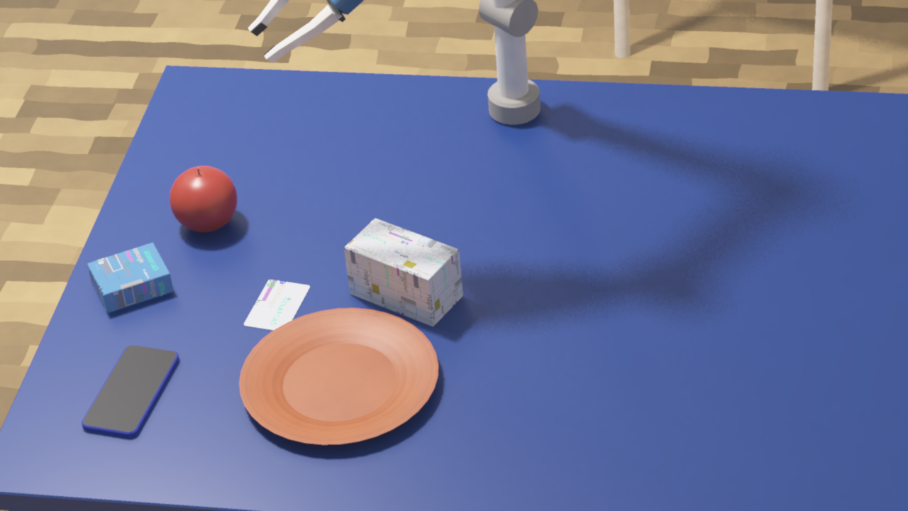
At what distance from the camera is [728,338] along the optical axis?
252.0cm

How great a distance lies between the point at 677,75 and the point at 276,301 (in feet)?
5.07

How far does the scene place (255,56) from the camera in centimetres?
412.9

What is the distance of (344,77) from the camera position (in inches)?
117.21

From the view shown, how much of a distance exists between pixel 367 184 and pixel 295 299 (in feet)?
0.77

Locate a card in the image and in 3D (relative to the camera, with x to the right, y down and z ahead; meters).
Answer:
[277,304], at (-0.212, 0.059, 2.620)

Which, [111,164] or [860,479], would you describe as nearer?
[860,479]

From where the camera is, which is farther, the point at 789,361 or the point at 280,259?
the point at 280,259

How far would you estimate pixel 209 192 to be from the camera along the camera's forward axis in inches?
105.83

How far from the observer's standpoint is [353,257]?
2.58 metres

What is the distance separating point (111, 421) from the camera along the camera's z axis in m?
2.47

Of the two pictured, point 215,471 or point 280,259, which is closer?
point 215,471

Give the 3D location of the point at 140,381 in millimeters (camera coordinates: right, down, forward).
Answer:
(-361, 145, 2520)

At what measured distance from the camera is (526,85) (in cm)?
285.3

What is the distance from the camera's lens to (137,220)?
2766 millimetres

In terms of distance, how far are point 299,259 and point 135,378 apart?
276 mm

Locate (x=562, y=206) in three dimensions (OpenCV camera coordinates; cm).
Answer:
(13.5, -6.1, 272.8)

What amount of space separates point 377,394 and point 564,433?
8.75 inches
